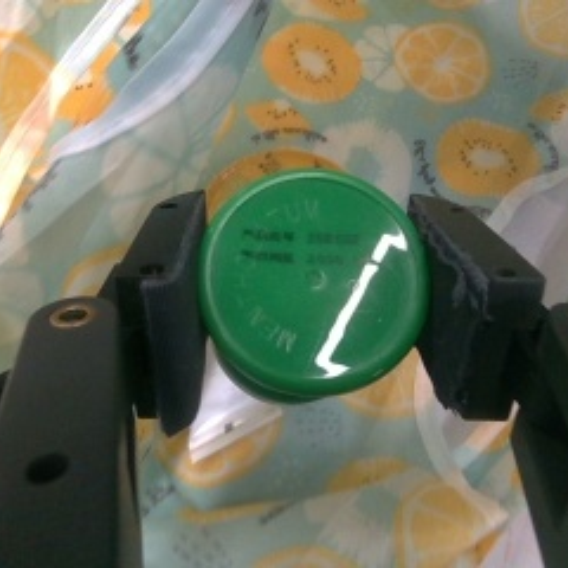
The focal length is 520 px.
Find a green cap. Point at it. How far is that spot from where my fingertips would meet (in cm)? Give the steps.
Where the fingertips would meet: pixel (294, 261), depth ≈ 10.8 cm
Green cap: pixel (315, 280), depth ≈ 7.9 cm
Forward = object depth - fingertip depth = 7.9 - 10.8 = -2.9 cm
Right of the fingertips ≈ 0.2 cm
Down from the fingertips ≈ 0.4 cm
Distance = √(forward² + right² + down²) = √((-2.9)² + 0.2² + 0.4²) = 2.9 cm
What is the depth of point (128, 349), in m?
0.076
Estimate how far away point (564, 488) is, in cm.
6.7
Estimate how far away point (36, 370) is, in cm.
6.3
